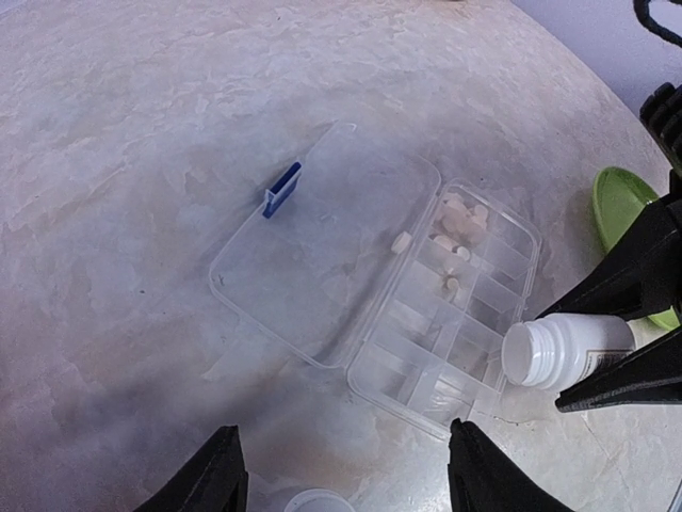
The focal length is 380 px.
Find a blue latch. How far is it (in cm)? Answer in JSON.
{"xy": [275, 196], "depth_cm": 17.5}
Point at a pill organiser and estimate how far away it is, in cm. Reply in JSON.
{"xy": [416, 317], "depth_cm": 17.6}
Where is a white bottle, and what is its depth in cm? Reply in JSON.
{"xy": [550, 352], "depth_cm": 12.3}
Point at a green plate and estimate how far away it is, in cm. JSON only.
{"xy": [621, 194], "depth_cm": 26.1}
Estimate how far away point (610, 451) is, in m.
0.16
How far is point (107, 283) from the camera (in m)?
0.15
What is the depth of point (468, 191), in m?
0.22
